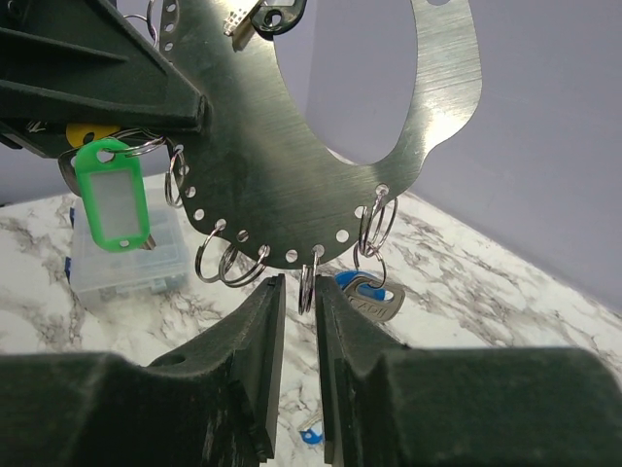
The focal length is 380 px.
Looking through the camera, the surface at (542, 385) is about 3.1 centimetres away.
Looking at the surface at (506, 172) and the surface at (263, 77), what sits nearer the lens is the surface at (263, 77).
Comparing the surface at (513, 330) with the surface at (526, 197), the object at greater depth is the surface at (526, 197).
